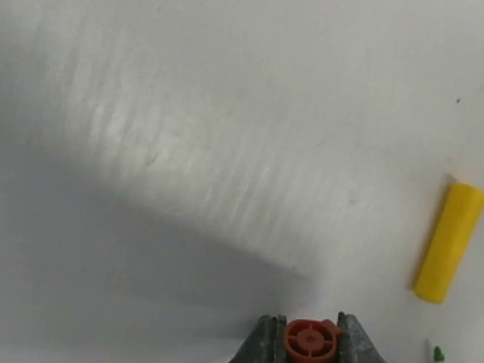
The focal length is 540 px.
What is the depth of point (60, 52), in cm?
9.2
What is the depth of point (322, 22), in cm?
12.3
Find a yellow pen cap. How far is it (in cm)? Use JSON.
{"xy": [464, 204], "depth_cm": 17.3}
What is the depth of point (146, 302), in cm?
12.3
